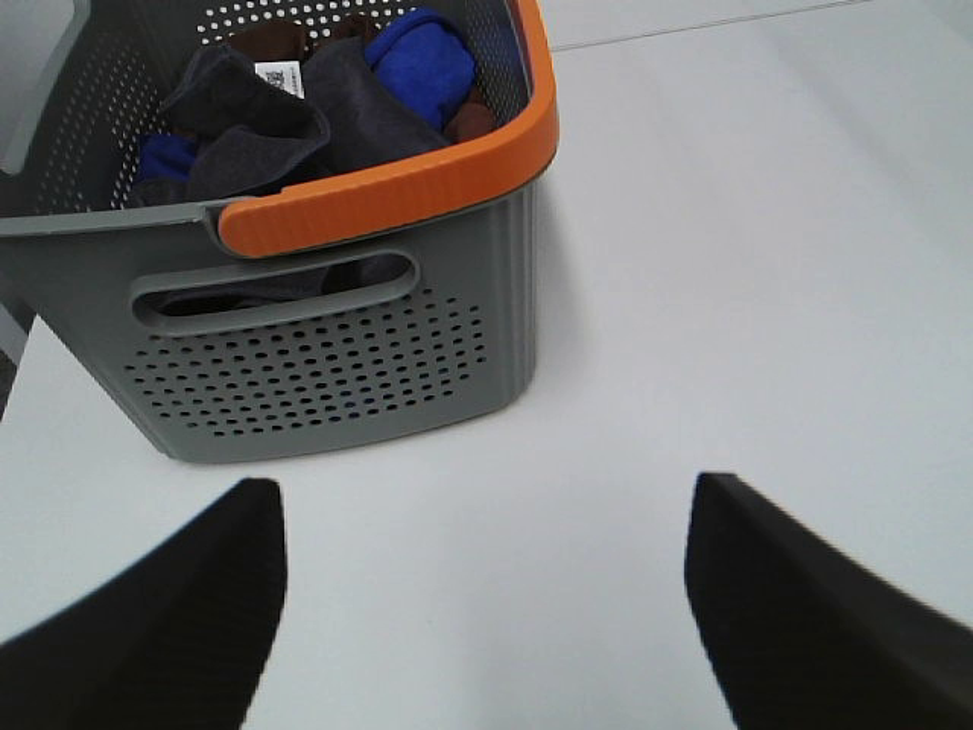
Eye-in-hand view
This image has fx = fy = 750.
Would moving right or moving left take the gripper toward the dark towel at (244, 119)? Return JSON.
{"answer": "left"}
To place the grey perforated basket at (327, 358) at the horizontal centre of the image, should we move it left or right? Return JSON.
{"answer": "right"}
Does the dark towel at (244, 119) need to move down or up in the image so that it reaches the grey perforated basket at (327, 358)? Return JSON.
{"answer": "down"}
